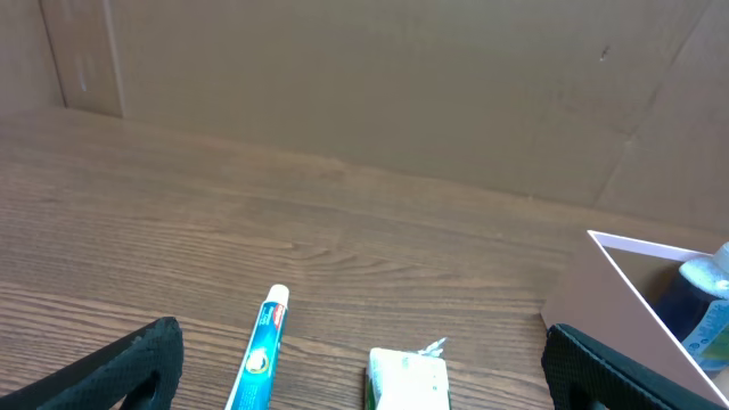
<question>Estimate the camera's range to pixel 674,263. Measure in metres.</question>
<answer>0.335</answer>
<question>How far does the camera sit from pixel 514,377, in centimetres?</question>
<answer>30.2</answer>
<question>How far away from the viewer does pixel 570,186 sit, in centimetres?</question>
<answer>61.8</answer>
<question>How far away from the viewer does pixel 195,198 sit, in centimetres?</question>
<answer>44.4</answer>
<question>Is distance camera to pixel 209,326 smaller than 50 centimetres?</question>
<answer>yes</answer>
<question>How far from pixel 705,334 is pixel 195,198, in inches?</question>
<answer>20.4</answer>
